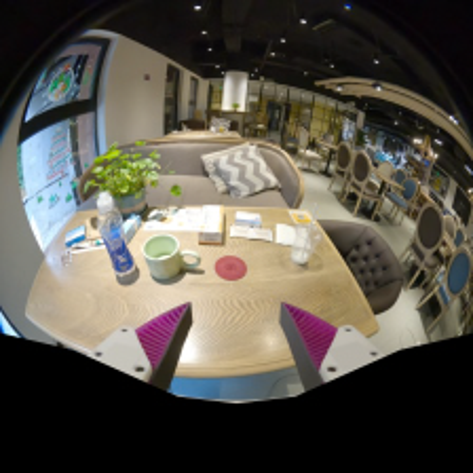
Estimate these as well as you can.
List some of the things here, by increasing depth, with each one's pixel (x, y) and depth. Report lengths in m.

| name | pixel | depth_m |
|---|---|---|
| plastic water bottle | [110, 222] | 0.346 |
| clear glass cup | [307, 235] | 0.497 |
| green potted plant | [125, 176] | 0.515 |
| light green mug | [163, 254] | 0.516 |
| red round coaster | [231, 267] | 0.522 |
| blue small packet | [134, 222] | 0.576 |
| white paper | [235, 231] | 0.649 |
| white paper | [286, 233] | 0.669 |
| dark tufted armchair | [376, 269] | 0.739 |
| gray zigzag pillow | [246, 174] | 1.329 |
| gray sofa | [180, 159] | 1.471 |
| wooden dining chair | [362, 165] | 2.001 |
| wooden dining chair | [345, 155] | 2.406 |
| wooden dining chair | [305, 155] | 3.323 |

